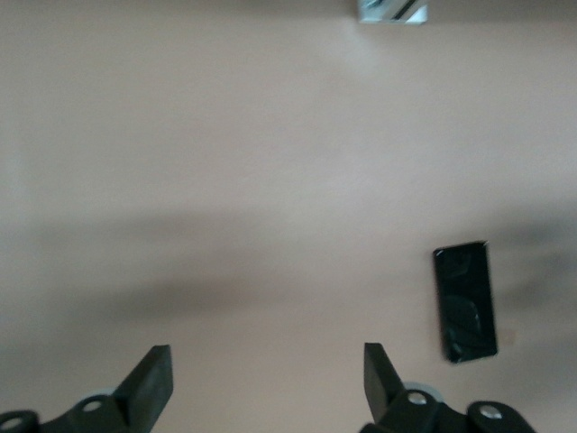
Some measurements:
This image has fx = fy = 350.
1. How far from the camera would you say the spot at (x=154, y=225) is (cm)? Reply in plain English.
Measured from the camera, the spot at (x=154, y=225) is 40.3 centimetres away.
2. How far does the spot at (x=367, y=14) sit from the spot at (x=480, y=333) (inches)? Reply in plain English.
The actual distance between the spot at (x=480, y=333) and the spot at (x=367, y=14) is close to 17.0 inches.
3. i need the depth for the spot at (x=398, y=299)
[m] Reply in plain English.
Looking through the camera, the spot at (x=398, y=299) is about 0.453 metres away.
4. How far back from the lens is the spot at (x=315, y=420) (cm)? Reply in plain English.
In this image, the depth of the spot at (x=315, y=420) is roughly 45.0 centimetres.
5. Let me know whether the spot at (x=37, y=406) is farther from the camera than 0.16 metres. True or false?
True.
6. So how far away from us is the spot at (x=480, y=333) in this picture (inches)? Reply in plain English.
In camera coordinates, the spot at (x=480, y=333) has a depth of 18.4 inches.
